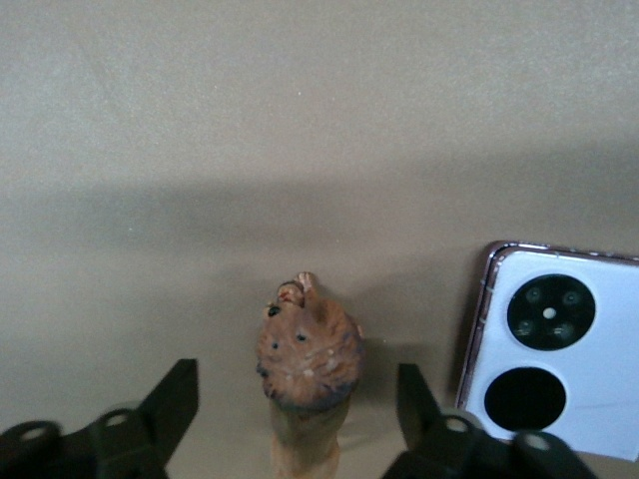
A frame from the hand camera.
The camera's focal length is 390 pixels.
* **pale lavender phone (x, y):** (549, 349)
